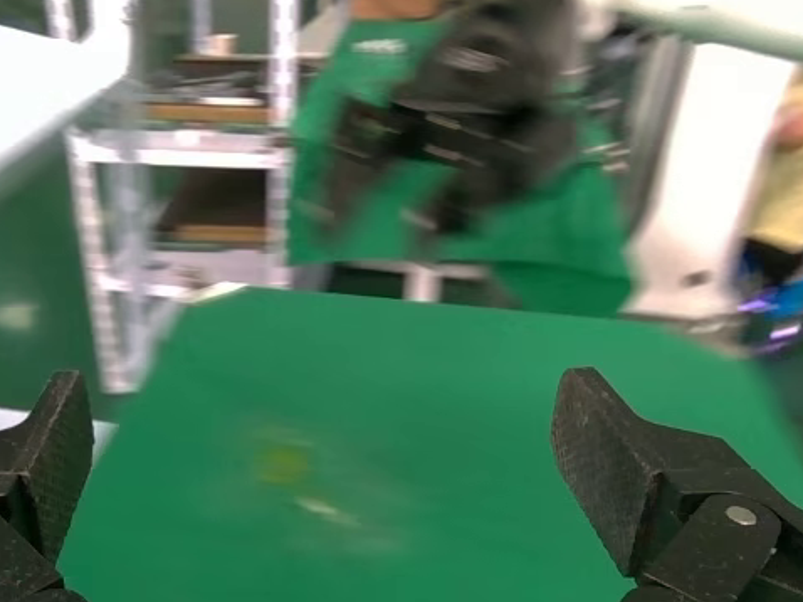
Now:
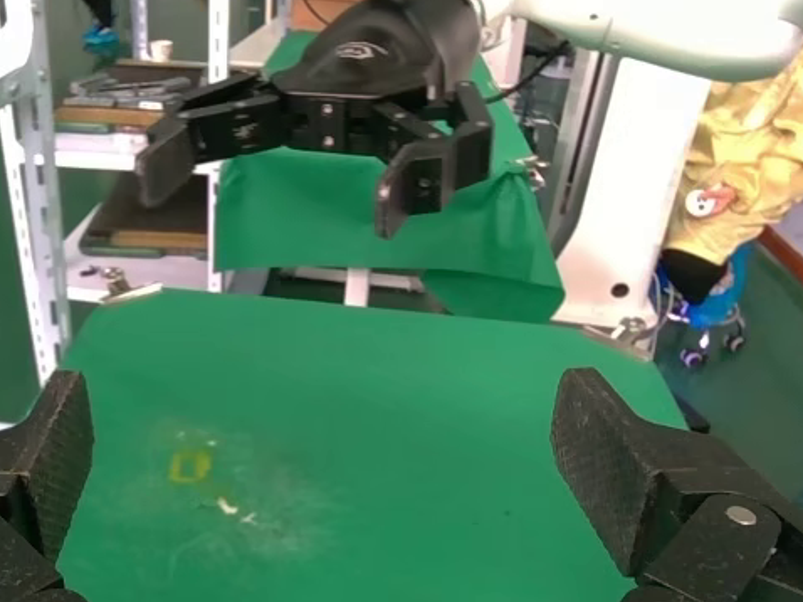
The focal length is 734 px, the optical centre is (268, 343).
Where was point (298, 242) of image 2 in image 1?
[365, 236]
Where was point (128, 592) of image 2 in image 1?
[222, 589]
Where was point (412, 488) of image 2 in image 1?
[496, 489]
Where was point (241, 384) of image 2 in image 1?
[320, 384]
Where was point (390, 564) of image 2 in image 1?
[477, 565]
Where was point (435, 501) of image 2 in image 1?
[520, 503]
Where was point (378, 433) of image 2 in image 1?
[459, 433]
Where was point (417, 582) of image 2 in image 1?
[505, 584]
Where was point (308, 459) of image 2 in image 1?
[390, 460]
